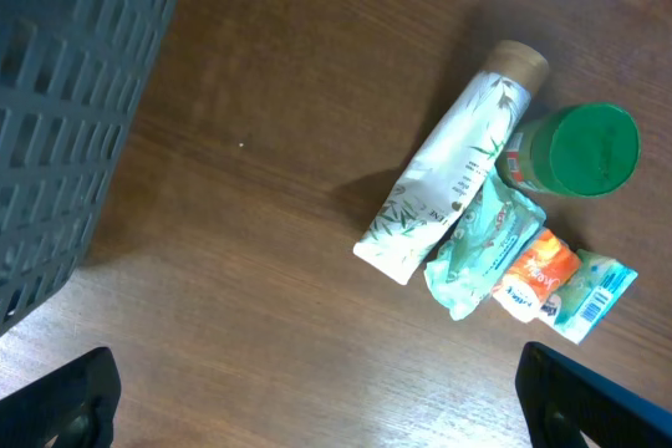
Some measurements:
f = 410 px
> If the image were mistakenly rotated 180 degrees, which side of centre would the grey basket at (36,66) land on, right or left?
right
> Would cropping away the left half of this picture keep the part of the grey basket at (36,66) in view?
no
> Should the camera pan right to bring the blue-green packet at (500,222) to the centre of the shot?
yes
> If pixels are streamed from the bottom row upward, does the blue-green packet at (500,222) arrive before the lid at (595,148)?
yes
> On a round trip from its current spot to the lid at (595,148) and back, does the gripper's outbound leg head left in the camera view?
no
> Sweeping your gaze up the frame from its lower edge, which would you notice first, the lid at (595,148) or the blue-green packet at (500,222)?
the blue-green packet
